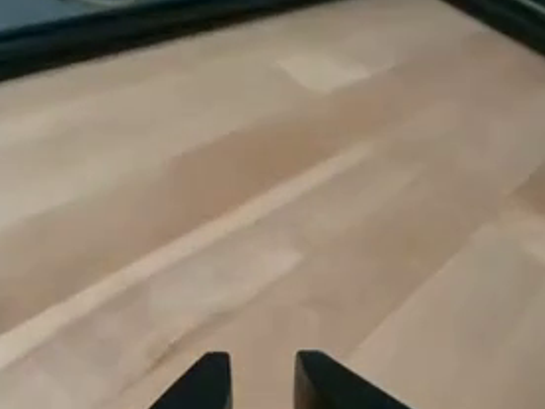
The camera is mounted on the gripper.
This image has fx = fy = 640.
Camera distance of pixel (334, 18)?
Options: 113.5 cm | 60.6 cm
60.6 cm
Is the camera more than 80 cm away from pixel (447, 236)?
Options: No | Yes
No
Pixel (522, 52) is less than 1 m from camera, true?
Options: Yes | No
Yes
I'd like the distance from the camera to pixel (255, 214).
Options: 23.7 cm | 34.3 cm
34.3 cm
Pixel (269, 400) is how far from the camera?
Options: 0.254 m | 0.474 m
0.254 m
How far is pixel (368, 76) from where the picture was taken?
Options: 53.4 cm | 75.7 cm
53.4 cm
